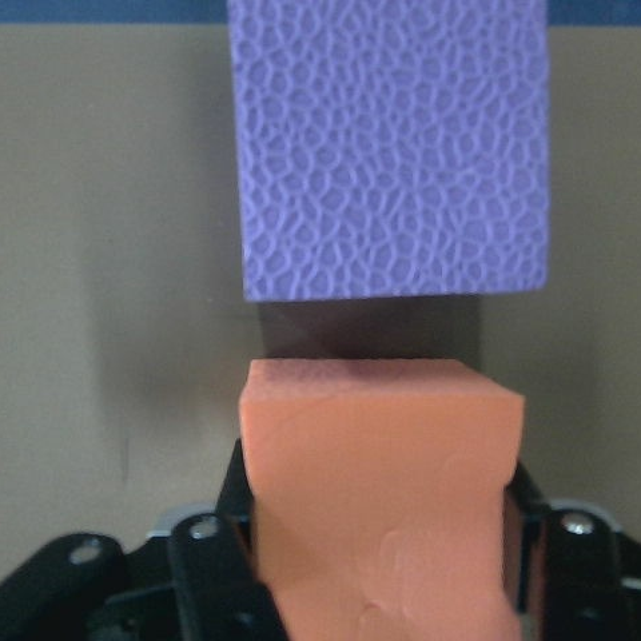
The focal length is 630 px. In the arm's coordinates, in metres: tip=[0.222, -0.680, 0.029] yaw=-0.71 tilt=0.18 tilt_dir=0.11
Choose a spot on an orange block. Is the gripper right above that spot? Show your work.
Orange block: at (375, 494)
Where the gripper would land: (372, 469)
Error right in the image ≈ -0.005 m
Error up in the image ≈ 0.005 m (measured in the arm's xy plane; from this camera angle, the point appears below the landing spot)
Image right, in the arm's axes = (cos(yaw), sin(yaw)) = (cos(-0.71), sin(-0.71)) = (0.758, -0.652)
Image up, in the arm's axes = (-sin(yaw), cos(yaw)) = (0.652, 0.758)
Move = error right · image right + error up · image up = -0.005 · (0.758, -0.652) + 0.005 · (0.652, 0.758) = (-0.001, 0.007) m
Target = tip + move = (0.222, -0.680) + (-0.001, 0.007) = (0.221, -0.673) m
Length of the move = √((-0.001)² + 0.007²) = 0.007 m
Lined up (within 0.02 m)? 0.007 < 0.02, so yes
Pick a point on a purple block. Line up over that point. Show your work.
Purple block: at (394, 148)
Where the gripper would land: (372, 469)
Error right in the image ≈ -0.002 m
Error up in the image ≈ 0.072 m
Image right, in the arm's axes = (cos(yaw), sin(yaw)) = (cos(-0.71), sin(-0.71)) = (0.758, -0.652)
Image up, in the arm's axes = (-sin(yaw), cos(yaw)) = (0.652, 0.758)
Move = error right · image right + error up · image up = -0.002 · (0.758, -0.652) + 0.072 · (0.652, 0.758) = (0.045, 0.056) m
Target = tip + move = (0.222, -0.680) + (0.045, 0.056) = (0.267, -0.624) m
Length of the move = √(0.045² + 0.056²) = 0.072 m
Lined up already (within 0.02 m)? 0.072 ≥ 0.02, so no
